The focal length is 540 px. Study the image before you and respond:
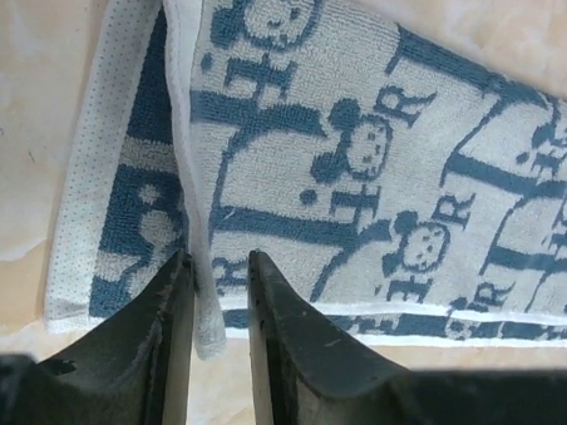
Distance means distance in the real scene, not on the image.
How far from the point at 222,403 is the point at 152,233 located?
9.6 cm

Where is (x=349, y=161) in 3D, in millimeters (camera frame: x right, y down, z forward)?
(24, -20, 210)

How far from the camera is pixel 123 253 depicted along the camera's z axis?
0.580 ft

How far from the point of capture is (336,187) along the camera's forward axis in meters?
0.210

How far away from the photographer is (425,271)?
10.23 inches

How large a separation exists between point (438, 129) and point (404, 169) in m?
0.021

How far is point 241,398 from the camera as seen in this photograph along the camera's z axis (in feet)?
0.791

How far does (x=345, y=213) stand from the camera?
217 millimetres

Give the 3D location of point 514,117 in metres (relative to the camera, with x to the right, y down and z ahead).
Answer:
(0.098, -0.041, 0.243)

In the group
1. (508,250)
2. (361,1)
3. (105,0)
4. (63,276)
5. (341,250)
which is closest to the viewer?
(105,0)

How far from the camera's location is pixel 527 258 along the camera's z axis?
0.983 ft

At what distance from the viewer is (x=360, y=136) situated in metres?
0.209

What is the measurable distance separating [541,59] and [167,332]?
0.226 metres

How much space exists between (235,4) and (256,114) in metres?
0.036

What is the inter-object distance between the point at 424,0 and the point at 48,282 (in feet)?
0.564

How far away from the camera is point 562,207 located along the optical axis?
30.0 centimetres

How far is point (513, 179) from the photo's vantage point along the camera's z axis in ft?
0.874

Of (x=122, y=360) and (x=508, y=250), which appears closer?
(x=122, y=360)

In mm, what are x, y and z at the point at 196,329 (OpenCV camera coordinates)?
(-28, 37, 170)

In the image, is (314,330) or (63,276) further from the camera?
(63,276)

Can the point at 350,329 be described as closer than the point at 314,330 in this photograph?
No

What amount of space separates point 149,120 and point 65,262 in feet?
0.176

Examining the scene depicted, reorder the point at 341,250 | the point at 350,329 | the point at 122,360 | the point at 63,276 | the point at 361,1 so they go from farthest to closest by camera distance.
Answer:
the point at 350,329, the point at 341,250, the point at 361,1, the point at 63,276, the point at 122,360
